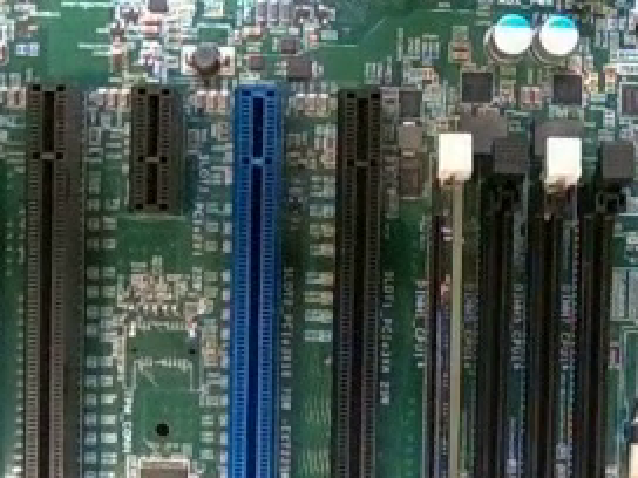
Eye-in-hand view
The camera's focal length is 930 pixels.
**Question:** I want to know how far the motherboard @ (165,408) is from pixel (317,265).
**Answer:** 4.4cm

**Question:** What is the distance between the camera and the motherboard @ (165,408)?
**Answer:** 19.2cm

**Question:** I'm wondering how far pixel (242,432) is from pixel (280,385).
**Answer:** 1.5cm

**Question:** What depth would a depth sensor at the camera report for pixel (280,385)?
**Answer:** 19.1cm

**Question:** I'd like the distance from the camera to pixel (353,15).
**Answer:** 19.4cm

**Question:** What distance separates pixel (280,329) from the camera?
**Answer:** 19.0cm

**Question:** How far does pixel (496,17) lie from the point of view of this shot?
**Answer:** 19.3cm

